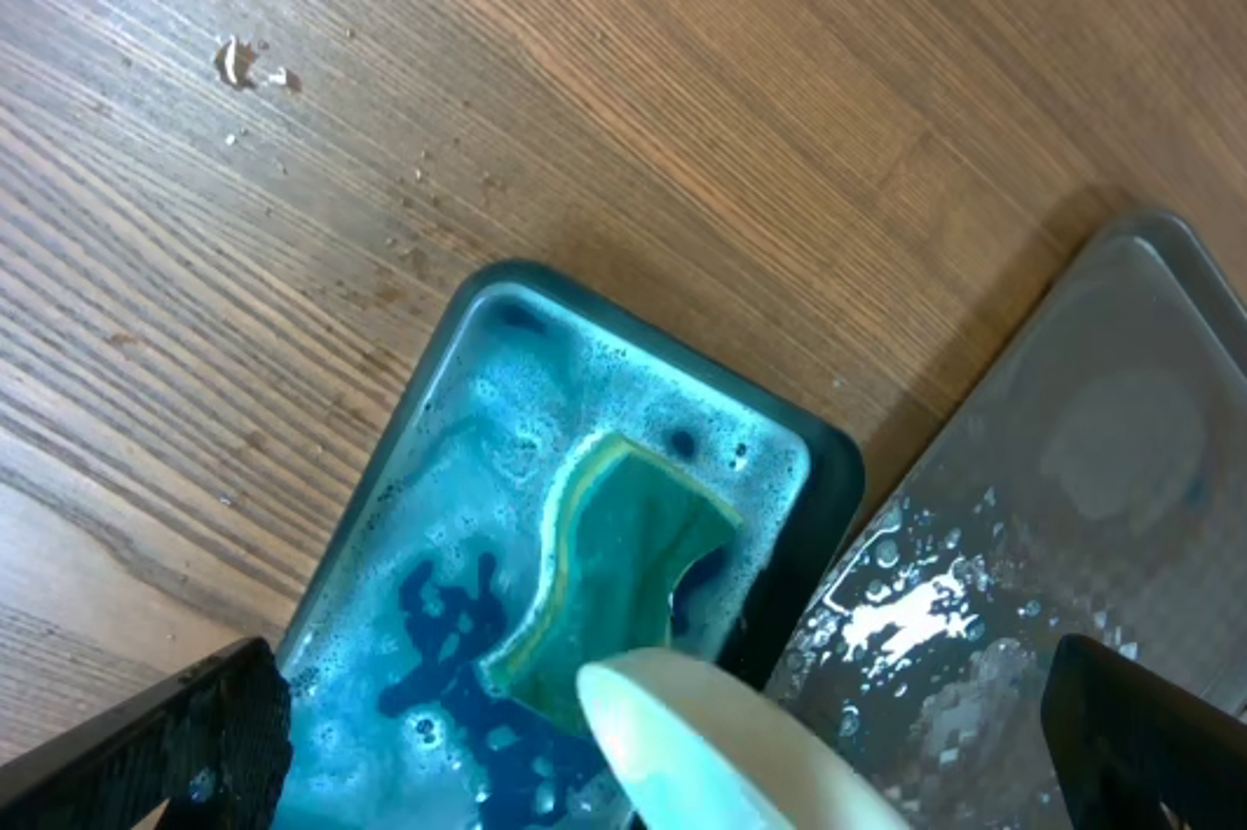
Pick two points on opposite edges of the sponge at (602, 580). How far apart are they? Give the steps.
True size ~ 12.0 cm
Edges: (527, 704), (671, 468)
Size in the image = sqrt((671 - 527)**2 + (704 - 468)**2) = 276 px
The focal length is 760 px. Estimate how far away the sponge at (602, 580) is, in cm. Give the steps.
Depth = focal length * true size / size in the image = 760 * 12.0 / 276 = 33.0 cm
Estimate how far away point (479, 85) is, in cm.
29.1
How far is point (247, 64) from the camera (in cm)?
26.6
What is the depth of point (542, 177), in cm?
30.3
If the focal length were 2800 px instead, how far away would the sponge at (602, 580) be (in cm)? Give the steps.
Depth = focal length * true size / size in the image = 2800 * 12.0 / 276 = 121.7 cm
